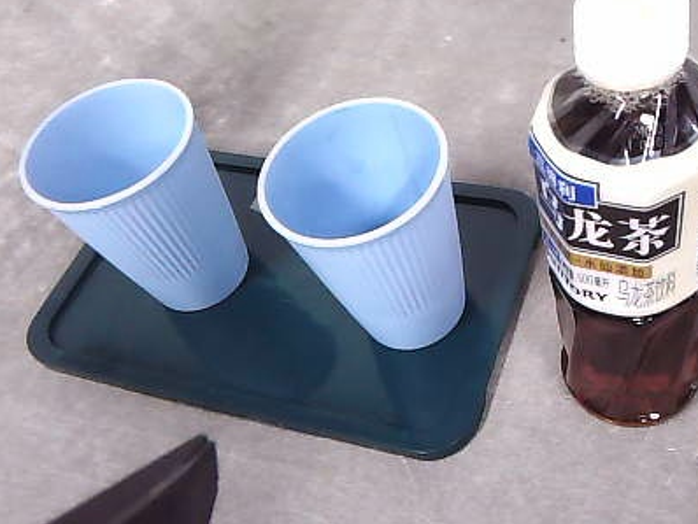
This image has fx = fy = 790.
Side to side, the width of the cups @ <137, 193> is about 7.9 centimeters.
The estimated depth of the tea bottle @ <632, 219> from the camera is 23.8 centimeters.
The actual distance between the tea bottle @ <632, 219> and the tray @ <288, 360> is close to 23.1 centimeters.
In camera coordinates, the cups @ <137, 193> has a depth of 35.2 centimeters.
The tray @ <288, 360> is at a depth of 41.0 centimeters.
